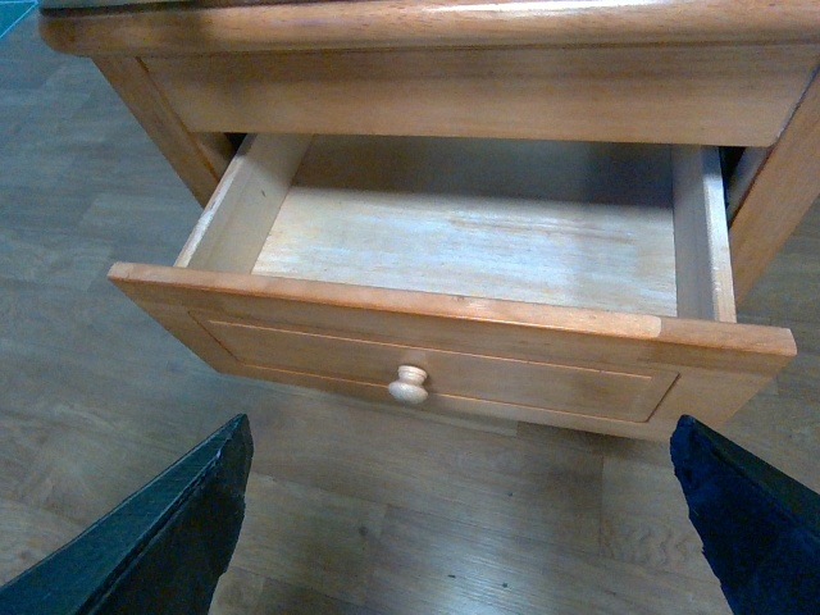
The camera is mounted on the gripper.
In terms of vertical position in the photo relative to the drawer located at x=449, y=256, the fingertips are further down.
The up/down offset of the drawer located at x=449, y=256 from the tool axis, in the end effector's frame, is 3.6 inches down.
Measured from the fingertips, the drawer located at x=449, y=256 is 12.1 inches away.
